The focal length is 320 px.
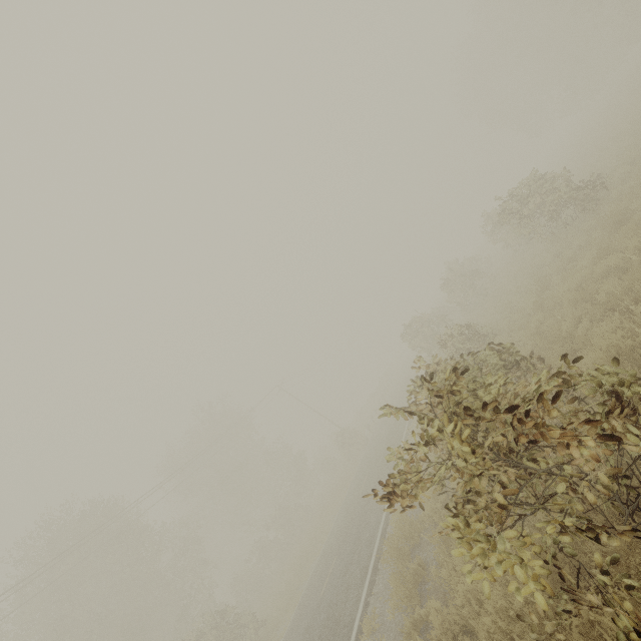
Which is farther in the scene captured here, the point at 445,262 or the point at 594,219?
the point at 445,262

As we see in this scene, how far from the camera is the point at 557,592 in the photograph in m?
4.17

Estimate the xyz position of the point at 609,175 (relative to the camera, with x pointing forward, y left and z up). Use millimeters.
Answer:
(13141, -11847, 5934)

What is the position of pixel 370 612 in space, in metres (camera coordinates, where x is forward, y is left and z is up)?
(8.40, -1.30, -7.65)

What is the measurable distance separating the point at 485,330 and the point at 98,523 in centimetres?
2959

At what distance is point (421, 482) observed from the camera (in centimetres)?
392

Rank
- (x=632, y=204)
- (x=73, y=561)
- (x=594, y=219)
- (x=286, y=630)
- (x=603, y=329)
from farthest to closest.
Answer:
(x=73, y=561), (x=286, y=630), (x=594, y=219), (x=632, y=204), (x=603, y=329)

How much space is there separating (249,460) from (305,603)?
68.7ft

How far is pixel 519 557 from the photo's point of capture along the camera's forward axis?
9.81 feet

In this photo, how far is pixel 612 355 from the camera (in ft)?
18.9

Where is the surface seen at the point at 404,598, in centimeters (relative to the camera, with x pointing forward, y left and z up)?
(680, -177, -589)

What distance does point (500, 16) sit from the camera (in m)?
33.5

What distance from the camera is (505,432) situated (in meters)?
3.75

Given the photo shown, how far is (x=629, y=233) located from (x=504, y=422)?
8.11 m

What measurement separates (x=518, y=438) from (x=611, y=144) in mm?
21381

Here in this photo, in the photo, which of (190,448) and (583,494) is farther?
(190,448)

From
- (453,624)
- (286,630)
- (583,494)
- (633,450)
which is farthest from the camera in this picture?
(286,630)
